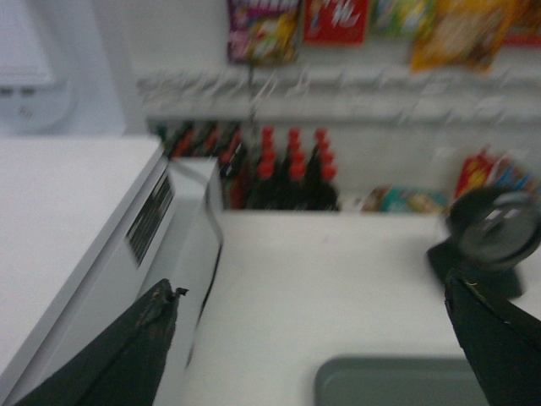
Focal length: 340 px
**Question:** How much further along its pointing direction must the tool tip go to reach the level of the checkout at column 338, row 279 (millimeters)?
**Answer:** 266 millimeters.

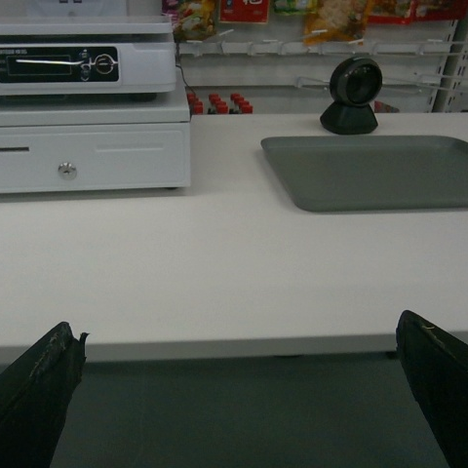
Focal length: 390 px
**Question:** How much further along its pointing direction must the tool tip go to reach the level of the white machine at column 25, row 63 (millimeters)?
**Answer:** 400 millimeters.

